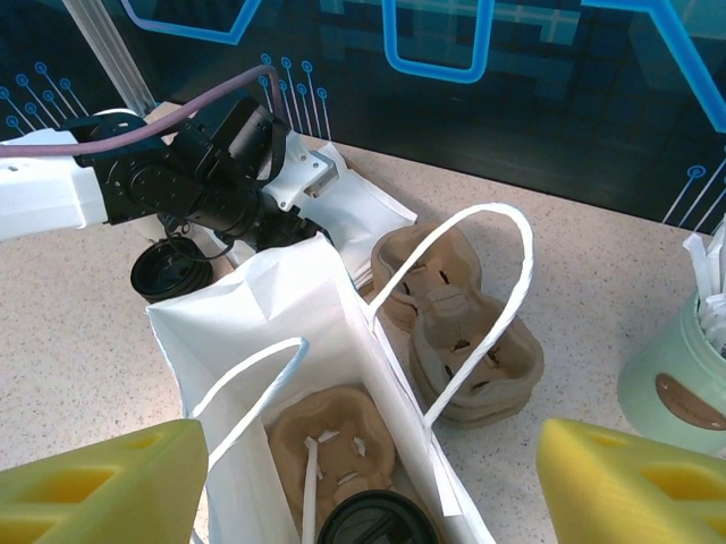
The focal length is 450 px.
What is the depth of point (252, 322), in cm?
29.2
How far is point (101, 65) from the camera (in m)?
0.80
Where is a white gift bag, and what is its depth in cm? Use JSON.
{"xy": [261, 329], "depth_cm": 30.2}
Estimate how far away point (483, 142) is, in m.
0.61
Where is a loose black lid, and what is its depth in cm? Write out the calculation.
Location: (170, 270)
Edge pixels: (130, 283), (203, 254)
Size in pixels = sqrt((203 - 130)^2 + (283 - 254)^2) = 79 px
Actual size: about 9.3 cm
Depth = focal length * actual size / size in pixels = 450 * 9.3 / 79 = 53.0 cm
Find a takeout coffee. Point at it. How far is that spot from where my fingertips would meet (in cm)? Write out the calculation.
Where the fingertips would meet: at (371, 441), depth: about 9.3 cm
Takeout coffee: at (380, 524), depth: about 32.0 cm
Ahead = object depth - fingertip depth = 32.0 - 9.3 = 22.7 cm
Right of the fingertips: about 1.0 cm
Down from the fingertips: about 14.5 cm
Total distance = sqrt(ahead^2 + right^2 + down^2) = sqrt(22.7^2 + 1.0^2 + 14.5^2) = 27.0 cm
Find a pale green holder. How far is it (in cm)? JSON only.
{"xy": [681, 380], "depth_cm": 35.1}
